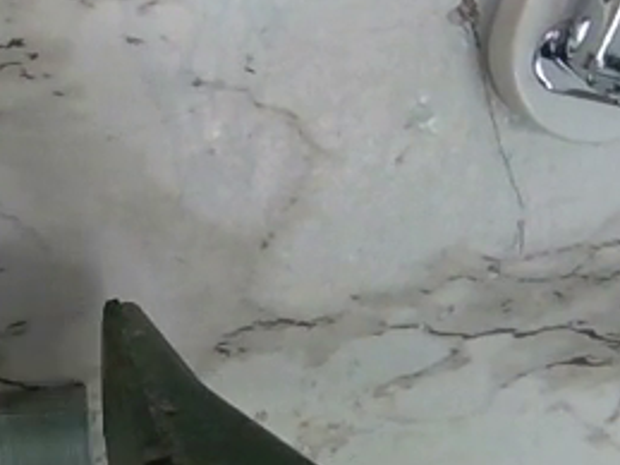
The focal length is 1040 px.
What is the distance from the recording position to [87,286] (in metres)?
0.157

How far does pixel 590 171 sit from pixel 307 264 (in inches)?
1.73

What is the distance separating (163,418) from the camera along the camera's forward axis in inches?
3.82

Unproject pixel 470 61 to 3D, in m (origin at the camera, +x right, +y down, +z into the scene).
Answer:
(0.022, -0.025, 0.158)

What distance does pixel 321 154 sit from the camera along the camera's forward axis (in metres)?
0.158

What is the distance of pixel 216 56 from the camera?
14.8 cm

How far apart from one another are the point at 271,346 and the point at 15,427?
0.043 m

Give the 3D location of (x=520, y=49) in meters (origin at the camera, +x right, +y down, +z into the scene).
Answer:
(0.027, -0.025, 0.150)

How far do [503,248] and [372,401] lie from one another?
0.105 ft

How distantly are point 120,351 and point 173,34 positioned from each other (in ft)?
0.161

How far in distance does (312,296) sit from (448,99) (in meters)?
0.036

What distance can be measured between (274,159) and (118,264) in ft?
0.093

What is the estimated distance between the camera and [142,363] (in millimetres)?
113

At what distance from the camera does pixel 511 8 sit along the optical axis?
15.0 centimetres

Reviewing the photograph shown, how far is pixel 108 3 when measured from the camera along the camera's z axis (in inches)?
5.57

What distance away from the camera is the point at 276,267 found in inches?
6.43

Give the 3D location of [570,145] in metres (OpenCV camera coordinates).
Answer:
(0.037, -0.013, 0.167)

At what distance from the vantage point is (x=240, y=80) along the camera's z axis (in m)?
0.150
